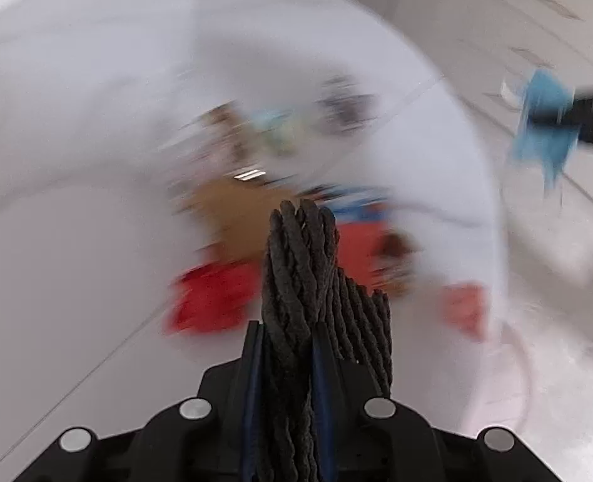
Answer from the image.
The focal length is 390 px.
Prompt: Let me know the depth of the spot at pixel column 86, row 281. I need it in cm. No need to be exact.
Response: 28cm

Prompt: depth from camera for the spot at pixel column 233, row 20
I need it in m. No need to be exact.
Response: 0.54m

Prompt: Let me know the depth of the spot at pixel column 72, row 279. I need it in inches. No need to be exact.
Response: 11in

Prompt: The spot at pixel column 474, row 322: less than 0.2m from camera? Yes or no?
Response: no

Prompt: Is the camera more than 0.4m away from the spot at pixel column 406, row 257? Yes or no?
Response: no

